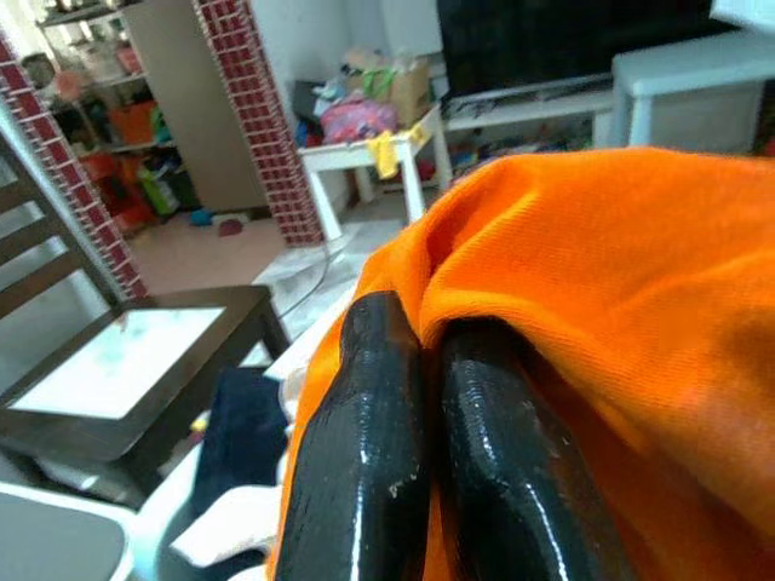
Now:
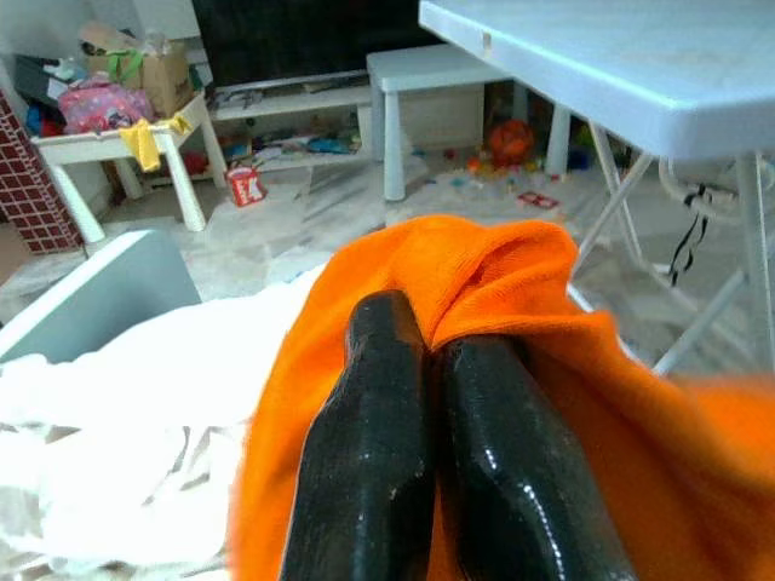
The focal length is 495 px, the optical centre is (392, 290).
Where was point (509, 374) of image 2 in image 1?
on the gripper
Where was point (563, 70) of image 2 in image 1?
out of view
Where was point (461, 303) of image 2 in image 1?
moved
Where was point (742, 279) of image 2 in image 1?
out of view
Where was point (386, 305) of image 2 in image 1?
on the gripper
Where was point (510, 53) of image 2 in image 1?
out of view
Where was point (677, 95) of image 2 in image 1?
out of view
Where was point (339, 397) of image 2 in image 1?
on the gripper
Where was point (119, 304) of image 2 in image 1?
hidden
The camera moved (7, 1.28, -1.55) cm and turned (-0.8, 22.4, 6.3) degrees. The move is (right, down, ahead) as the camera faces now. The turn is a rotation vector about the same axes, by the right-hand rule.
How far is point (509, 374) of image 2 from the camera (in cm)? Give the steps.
Match in image 1: it moves with the camera, so can't triangulate
Depth by eye ≈ 6.6 cm
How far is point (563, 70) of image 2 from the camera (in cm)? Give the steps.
Match in image 1: out of view, so can't triangulate
Depth by eye ≈ 51.5 cm
